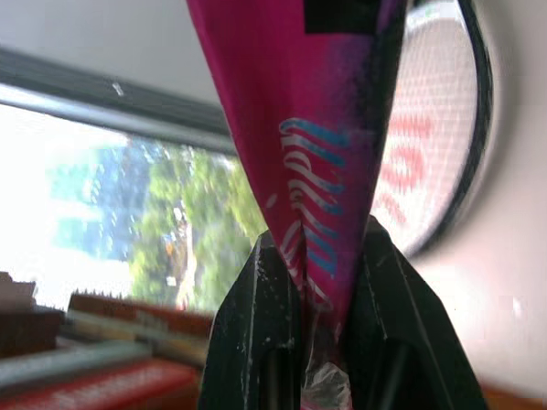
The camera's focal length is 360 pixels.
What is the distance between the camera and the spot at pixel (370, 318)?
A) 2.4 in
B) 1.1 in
A) 2.4 in
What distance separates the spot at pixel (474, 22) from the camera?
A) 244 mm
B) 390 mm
B) 390 mm
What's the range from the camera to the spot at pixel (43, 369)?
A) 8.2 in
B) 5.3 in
A) 8.2 in
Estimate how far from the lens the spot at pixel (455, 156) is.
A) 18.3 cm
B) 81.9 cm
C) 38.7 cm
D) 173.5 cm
C) 38.7 cm
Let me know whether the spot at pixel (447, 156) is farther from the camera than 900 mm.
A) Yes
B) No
B) No
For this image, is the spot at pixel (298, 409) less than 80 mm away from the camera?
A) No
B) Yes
B) Yes
